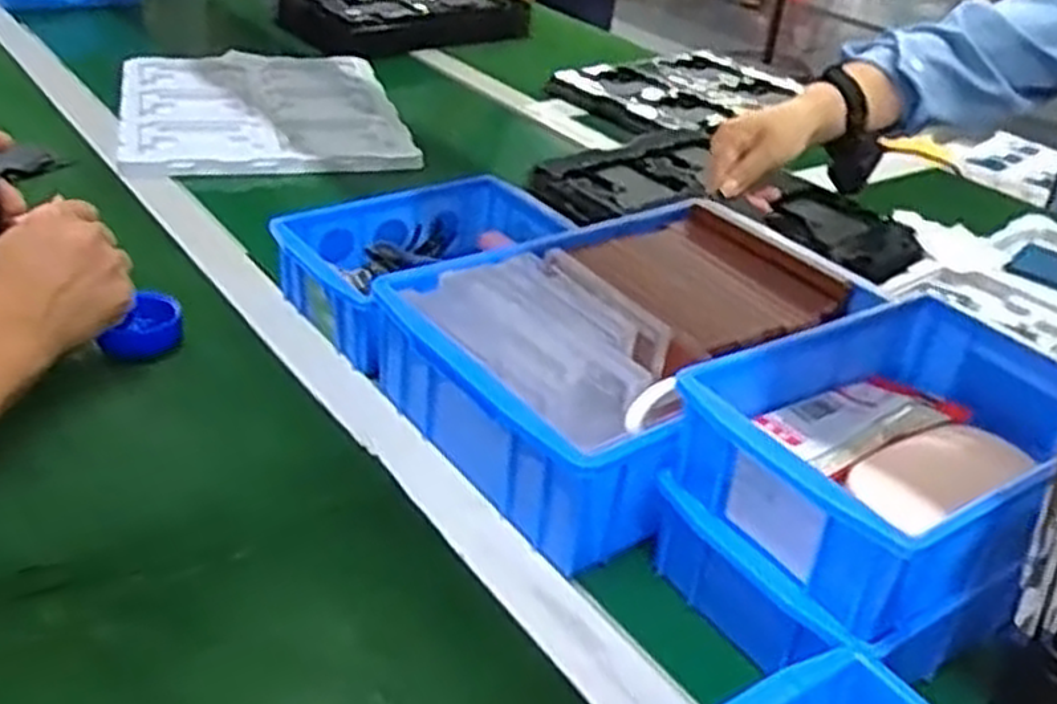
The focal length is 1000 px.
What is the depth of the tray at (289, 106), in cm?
108.6
